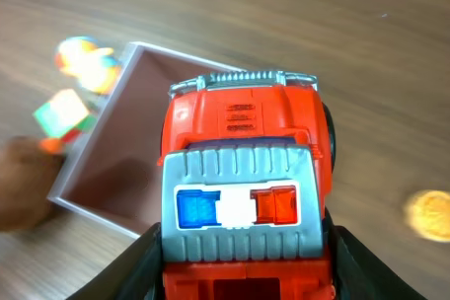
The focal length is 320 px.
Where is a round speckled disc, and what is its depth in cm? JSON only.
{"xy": [436, 210], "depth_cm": 32.9}
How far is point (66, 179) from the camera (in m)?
0.323
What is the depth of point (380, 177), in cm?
37.1
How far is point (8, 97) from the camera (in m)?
0.473
